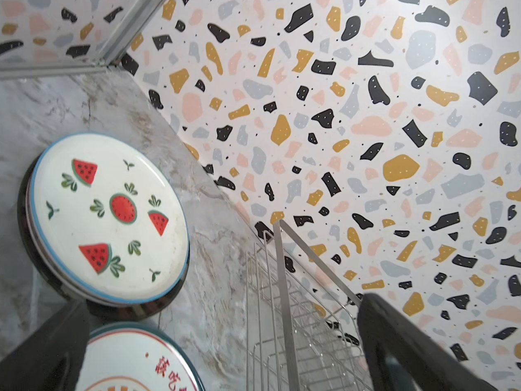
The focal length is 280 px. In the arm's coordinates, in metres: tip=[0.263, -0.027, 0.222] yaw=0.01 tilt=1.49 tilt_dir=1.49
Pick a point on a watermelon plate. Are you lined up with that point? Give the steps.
Watermelon plate: at (106, 218)
Spot straight below the gripper: below the picture
Offset right in the picture ~ 0.011 m
Offset up in the picture ~ 0.180 m
Picture right, in the arm's axes = (cos(yaw), sin(yaw)) = (cos(0.01), sin(0.01)) = (1.000, 0.010)
Picture up, in the arm's axes = (-sin(yaw), cos(yaw)) = (-0.010, 1.000)
Move = offset right * picture right + offset up * picture up = 0.011 * (1.000, 0.010) + 0.180 * (-0.010, 1.000) = (0.009, 0.180) m
Target = tip + move = (0.263, -0.027) + (0.009, 0.180) = (0.272, 0.153) m
Distance to move = sqrt(0.009**2 + 0.180**2) = 0.180 m
Lined up (within 0.02 m)? 0.180 >= 0.02, so no
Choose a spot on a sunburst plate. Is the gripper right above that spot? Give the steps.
Sunburst plate: at (132, 363)
Spot straight below the gripper: below the picture
Offset right in the picture ~ 0.087 m
Offset up in the picture ~ 0.064 m
Picture right, in the arm's axes = (cos(yaw), sin(yaw)) = (cos(0.01), sin(0.01)) = (1.000, 0.010)
Picture up, in the arm's axes = (-sin(yaw), cos(yaw)) = (-0.010, 1.000)
Move = offset right * picture right + offset up * picture up = 0.087 * (1.000, 0.010) + 0.064 * (-0.010, 1.000) = (0.086, 0.065) m
Target = tip + move = (0.263, -0.027) + (0.086, 0.065) = (0.349, 0.038) m
Distance to move = sqrt(0.086**2 + 0.065**2) = 0.108 m
Lined up (within 0.02 m)? 0.108 >= 0.02, so no
